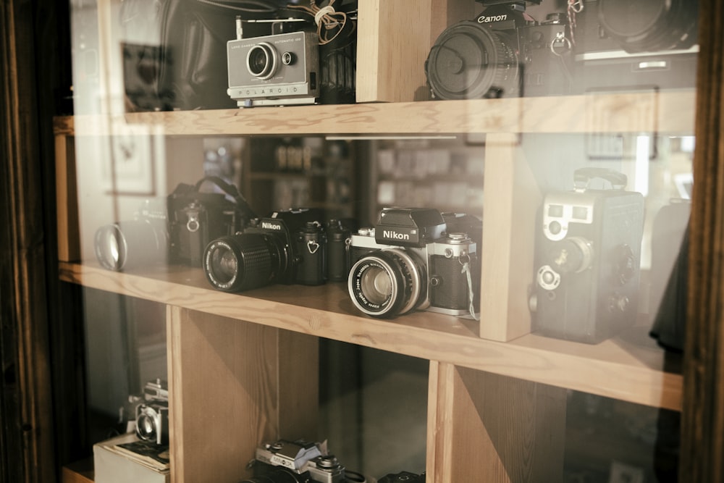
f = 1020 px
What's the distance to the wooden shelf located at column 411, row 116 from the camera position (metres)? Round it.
approximately 1.06 metres
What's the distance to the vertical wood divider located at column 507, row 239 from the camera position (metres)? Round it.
approximately 1.01 metres
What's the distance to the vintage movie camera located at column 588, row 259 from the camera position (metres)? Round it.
approximately 1.00 metres
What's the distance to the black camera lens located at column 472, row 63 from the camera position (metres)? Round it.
approximately 1.05 metres
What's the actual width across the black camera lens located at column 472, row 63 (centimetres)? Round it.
approximately 8 centimetres
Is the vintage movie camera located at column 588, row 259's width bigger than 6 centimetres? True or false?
true
